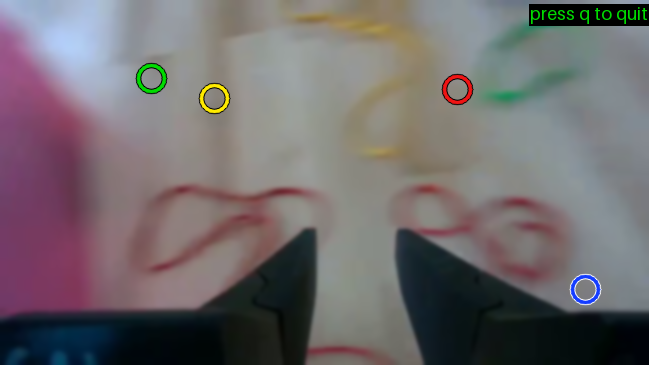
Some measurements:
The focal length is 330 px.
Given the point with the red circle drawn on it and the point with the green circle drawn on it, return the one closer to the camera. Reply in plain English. The point with the red circle drawn on it is in front.
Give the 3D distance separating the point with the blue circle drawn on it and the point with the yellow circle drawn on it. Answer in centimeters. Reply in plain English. About 22.1 cm, straight-line.
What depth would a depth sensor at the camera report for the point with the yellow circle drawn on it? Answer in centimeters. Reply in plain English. The camera is 21.3 cm from the point with the yellow circle drawn on it.
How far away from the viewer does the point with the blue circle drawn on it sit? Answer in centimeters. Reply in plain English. About 13.5 cm from the camera.
